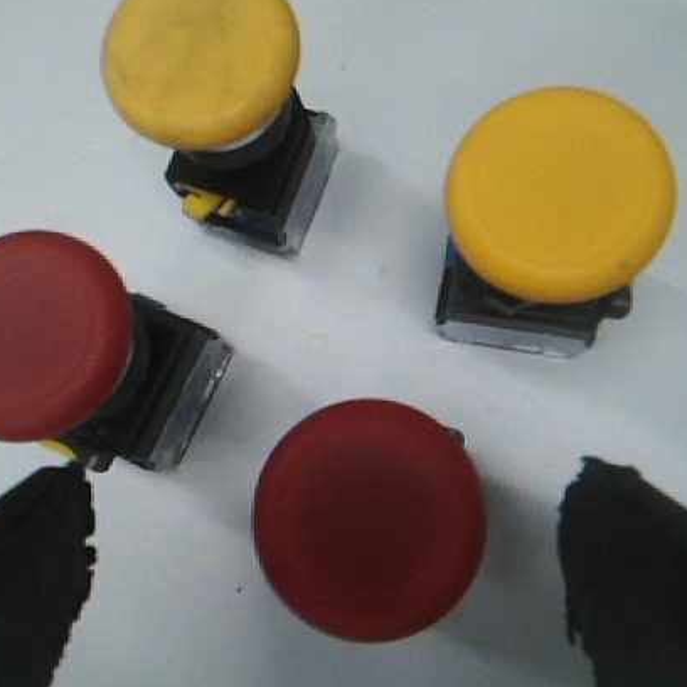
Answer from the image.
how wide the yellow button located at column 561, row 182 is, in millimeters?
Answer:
38mm, roughly.
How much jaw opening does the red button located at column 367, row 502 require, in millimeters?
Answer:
That'd be about 37mm.
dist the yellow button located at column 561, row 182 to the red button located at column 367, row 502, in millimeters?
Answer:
Best guess: 63mm.
